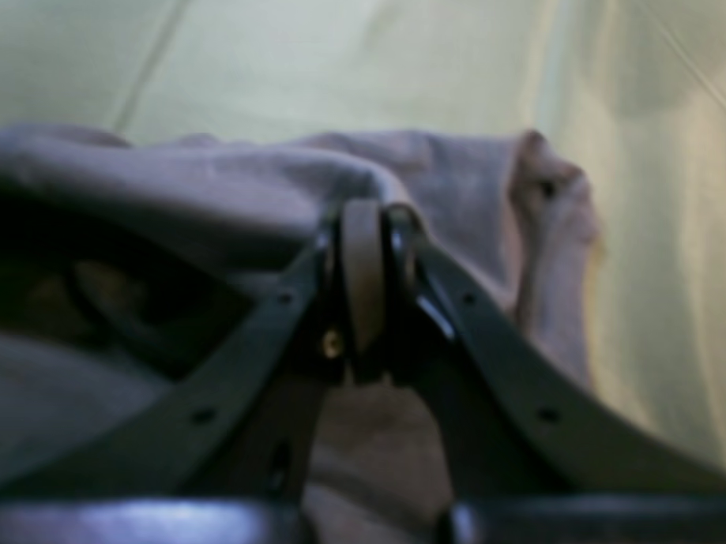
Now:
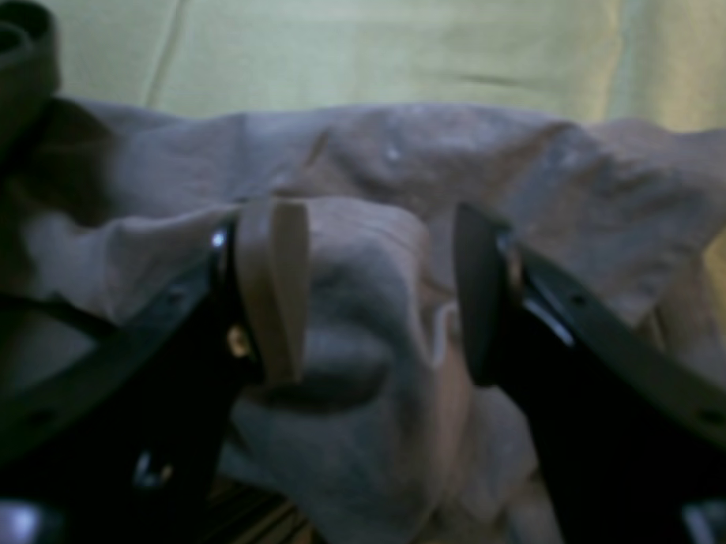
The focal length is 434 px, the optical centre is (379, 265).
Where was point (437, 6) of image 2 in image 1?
[378, 117]
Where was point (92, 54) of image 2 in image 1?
[38, 120]
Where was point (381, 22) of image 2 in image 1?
[327, 125]
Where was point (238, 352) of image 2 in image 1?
on the gripper
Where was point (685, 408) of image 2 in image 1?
on the gripper
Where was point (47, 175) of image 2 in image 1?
out of view
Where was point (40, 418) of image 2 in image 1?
on the gripper
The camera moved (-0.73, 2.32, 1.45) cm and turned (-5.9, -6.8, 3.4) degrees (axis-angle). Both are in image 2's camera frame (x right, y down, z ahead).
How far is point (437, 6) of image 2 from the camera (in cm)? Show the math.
In image 1: (378, 117)
Lens distortion: small
Corrected for the turn = (378, 117) rotated by (5.9, 6.8, -3.4) degrees = (420, 63)
Parallax in y = 63 − 6 = 57 px
Pixels from centre = 63 − 265 = -202 px
Depth = (focal length × move down − pixels from centre × move ahead) ÷ parallax = (434 × 2.32 − (-202) × 1.45) ÷ 57 = (1006.88 − (-292.9)) ÷ 57 = 1299.78 ÷ 57 = 22.8 cm
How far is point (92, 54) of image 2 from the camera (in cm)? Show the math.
In image 1: (38, 120)
Lens distortion: small
Corrected for the turn = (38, 120) rotated by (5.9, 6.8, -3.4) degrees = (96, 101)
Parallax in y = 101 − 54 = 47 px
Pixels from centre = 101 − 265 = -164 px
Depth = (focal length × move down − pixels from centre × move ahead) ÷ parallax = (434 × 2.32 − (-164) × 1.45) ÷ 47 = (1006.88 − (-237.8)) ÷ 47 = 1244.68 ÷ 47 = 26.5 cm
